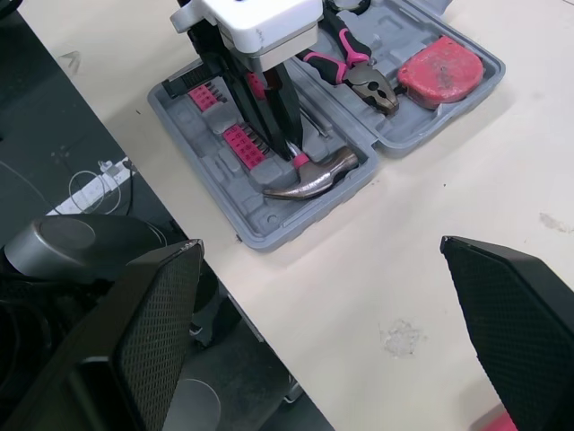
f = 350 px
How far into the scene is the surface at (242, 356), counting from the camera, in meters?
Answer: 0.347 meters
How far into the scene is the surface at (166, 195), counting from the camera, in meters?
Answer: 0.304 meters
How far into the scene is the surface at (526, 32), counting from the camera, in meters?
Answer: 0.318 meters
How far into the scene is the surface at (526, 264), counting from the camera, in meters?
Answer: 0.072 meters
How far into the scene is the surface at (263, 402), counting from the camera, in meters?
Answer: 0.334 meters
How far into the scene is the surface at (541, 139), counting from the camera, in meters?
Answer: 0.273 meters
